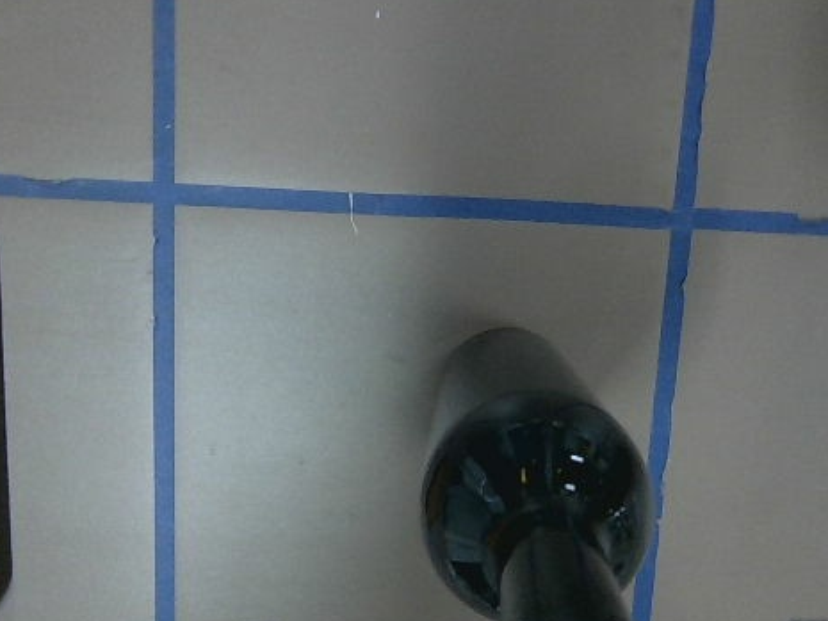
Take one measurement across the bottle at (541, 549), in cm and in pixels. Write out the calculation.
Physical span ≈ 6.4 cm
Endpoints: (432, 553), (648, 547)
Apparent span = √((648 - 432)² + (553 - 547)²) = 216 px
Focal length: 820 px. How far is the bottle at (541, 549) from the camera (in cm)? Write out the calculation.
Distance from the camera = focal length × physical span / apparent span = 820 × 6.4 / 216 = 24.3 cm
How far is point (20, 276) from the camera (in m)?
0.388
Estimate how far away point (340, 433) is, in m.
0.403
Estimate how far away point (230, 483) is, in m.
0.407
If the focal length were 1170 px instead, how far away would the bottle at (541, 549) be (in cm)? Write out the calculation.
Distance from the camera = focal length × physical span / apparent span = 1170 × 6.4 / 216 = 34.7 cm
